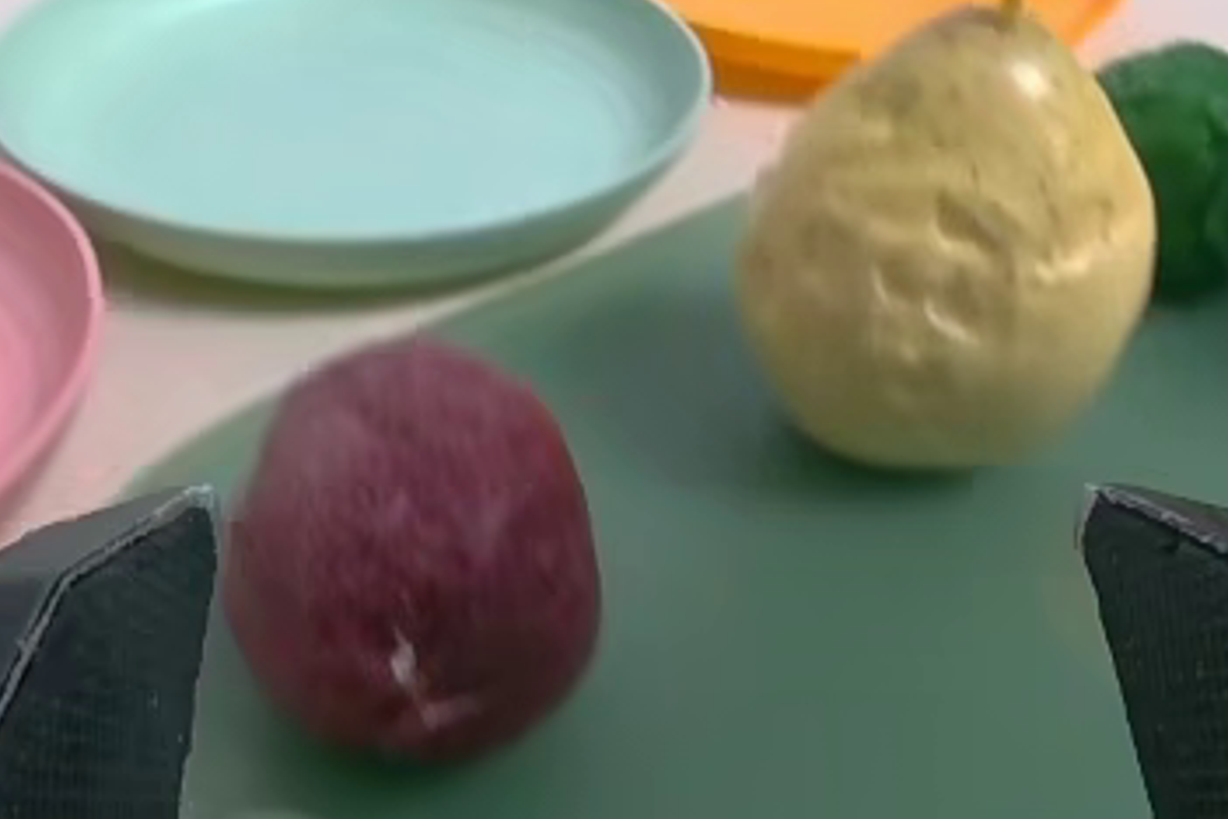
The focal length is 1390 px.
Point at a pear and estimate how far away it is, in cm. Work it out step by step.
Position in the image: (949, 243)
Endpoints: (782, 394), (1113, 120)
Span in pixels = sqrt((1113 - 782)^2 + (394 - 120)^2) = 430 px
Physical span ≈ 7.3 cm
Depth = focal length * physical span / span in pixels = 1390 * 7.3 / 430 = 23.6 cm
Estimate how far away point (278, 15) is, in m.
0.435
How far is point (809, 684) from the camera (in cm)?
22.7
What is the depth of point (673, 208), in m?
0.362
